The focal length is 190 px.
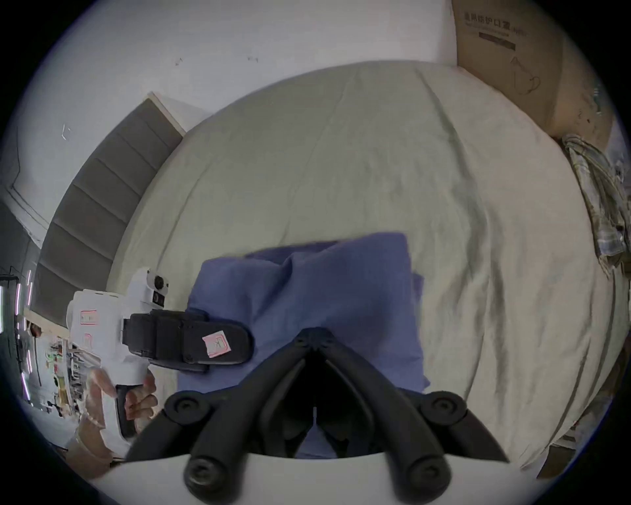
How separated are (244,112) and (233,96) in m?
0.39

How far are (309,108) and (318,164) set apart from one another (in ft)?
0.76

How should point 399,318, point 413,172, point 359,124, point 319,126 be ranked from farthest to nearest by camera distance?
point 319,126, point 359,124, point 413,172, point 399,318

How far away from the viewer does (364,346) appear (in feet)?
0.41

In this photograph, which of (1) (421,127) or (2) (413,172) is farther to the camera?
(1) (421,127)

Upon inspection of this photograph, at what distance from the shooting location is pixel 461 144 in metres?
0.19

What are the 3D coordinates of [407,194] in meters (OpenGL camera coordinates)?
(0.100, 0.063, -0.182)

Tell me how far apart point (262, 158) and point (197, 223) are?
0.16 meters

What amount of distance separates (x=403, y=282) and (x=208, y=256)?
0.24 m

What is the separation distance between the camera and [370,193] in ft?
0.64

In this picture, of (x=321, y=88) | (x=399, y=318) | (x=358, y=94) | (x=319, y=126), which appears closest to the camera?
(x=399, y=318)

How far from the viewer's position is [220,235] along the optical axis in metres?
0.24

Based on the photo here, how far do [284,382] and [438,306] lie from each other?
133 mm

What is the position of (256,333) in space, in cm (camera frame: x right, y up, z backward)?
(-5.3, -7.2, -15.2)

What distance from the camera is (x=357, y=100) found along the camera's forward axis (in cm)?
30.6

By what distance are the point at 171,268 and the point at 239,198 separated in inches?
6.77

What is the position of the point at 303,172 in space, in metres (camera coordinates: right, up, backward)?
(-0.016, 0.111, -0.243)

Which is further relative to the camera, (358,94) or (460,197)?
(358,94)

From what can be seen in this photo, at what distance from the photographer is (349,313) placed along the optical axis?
0.14 metres

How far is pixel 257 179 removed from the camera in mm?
270

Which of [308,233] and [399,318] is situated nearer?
[399,318]

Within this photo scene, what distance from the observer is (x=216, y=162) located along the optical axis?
1.166 feet

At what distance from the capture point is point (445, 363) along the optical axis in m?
0.11
